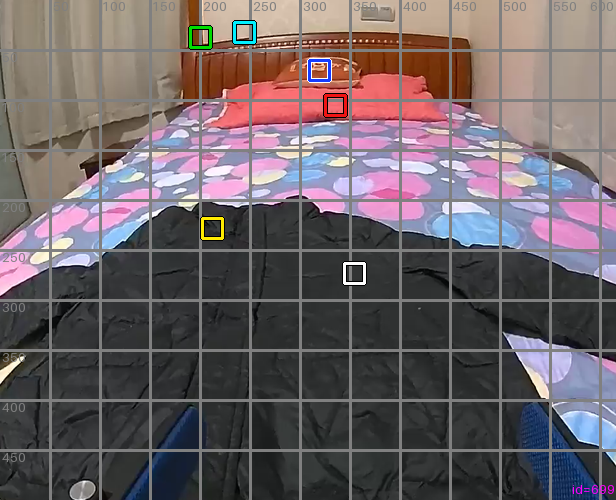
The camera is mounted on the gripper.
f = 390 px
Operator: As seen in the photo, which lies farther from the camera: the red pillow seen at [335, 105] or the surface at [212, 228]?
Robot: the red pillow seen at [335, 105]
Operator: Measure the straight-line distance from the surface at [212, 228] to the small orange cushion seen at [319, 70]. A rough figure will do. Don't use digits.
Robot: four feet
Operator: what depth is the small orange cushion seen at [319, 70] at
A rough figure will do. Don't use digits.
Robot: five feet
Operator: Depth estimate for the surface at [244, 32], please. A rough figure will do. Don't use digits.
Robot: six feet
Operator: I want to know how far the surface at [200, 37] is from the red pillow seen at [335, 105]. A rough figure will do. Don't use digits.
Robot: three feet
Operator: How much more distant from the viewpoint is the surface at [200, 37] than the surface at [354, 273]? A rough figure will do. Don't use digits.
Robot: four feet
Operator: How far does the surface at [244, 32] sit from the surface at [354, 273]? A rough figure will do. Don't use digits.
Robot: six feet
